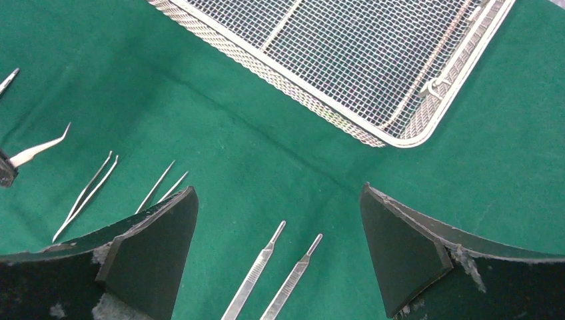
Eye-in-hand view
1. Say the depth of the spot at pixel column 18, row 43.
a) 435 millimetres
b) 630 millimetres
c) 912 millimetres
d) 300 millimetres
d
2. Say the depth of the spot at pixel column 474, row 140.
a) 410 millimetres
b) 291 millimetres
b
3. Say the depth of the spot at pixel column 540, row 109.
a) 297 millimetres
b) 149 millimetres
a
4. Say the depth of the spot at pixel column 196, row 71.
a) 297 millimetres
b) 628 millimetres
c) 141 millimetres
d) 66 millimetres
a
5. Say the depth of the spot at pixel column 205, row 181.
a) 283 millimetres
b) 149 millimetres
a
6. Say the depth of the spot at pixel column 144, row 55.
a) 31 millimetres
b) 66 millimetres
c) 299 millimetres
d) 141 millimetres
c
